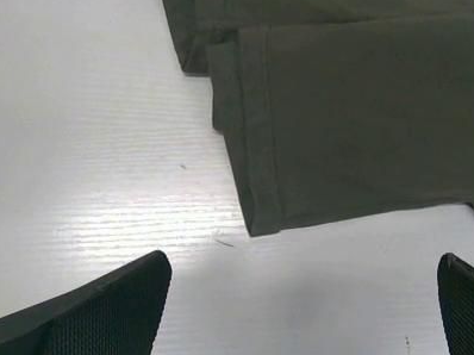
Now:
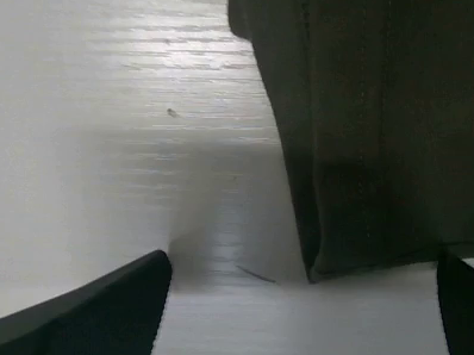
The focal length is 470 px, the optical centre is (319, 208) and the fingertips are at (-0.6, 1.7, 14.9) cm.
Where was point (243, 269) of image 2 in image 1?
[217, 241]
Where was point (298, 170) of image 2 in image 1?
[241, 182]
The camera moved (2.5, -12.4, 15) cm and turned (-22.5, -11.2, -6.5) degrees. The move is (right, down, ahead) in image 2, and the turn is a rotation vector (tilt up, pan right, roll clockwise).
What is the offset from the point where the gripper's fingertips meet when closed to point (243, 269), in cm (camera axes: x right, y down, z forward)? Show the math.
Match in image 1: (217, 241)
Lens distortion: small
Corrected for the turn = (217, 241) rotated by (22.5, 11.2, 6.5) degrees = (316, 45)
Parallax in y = 45 - 269 = -224 px
Pixels from centre = 45 - 208 = -163 px
Depth = (focal length * move down - pixels from centre * move ahead) / parallax = (470 * (-12.4) - (-163) * 15) / (-224) = (-5828 - (-2445)) / (-224) = -3383 / (-224) = 15.1 cm
Right of the camera = (x - centre x) * depth / focal length = (243 - 319) * 15.1 / 470 = -2.4 cm
Down from the camera = (y - centre y) * depth / focal length = (269 - 208) * 15.1 / 470 = 2.0 cm
From the fingertips = (right, down, depth) - fingertips = (-2.4, 2.0, 15.1) - (-0.6, 1.7, 14.9) = (-1.8, 0.3, 0.2) cm
Between the fingers? yes
